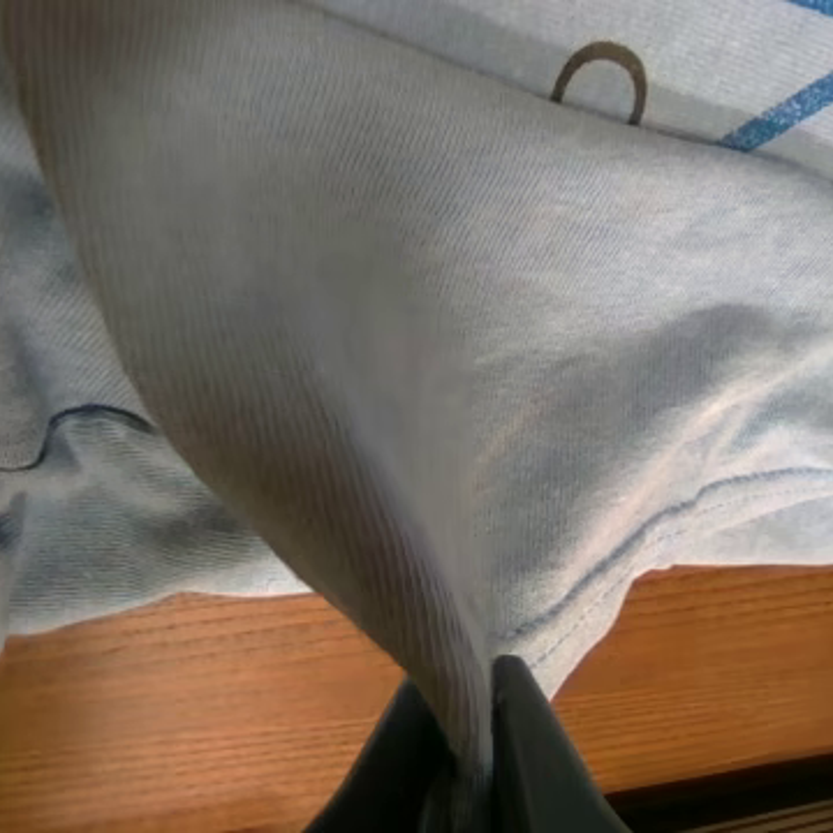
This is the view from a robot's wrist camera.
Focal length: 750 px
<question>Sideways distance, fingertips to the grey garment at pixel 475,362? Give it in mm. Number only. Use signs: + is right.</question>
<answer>1</answer>
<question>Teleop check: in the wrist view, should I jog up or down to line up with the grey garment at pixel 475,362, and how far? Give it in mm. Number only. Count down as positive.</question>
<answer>-28</answer>
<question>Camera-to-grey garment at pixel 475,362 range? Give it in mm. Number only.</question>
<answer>118</answer>
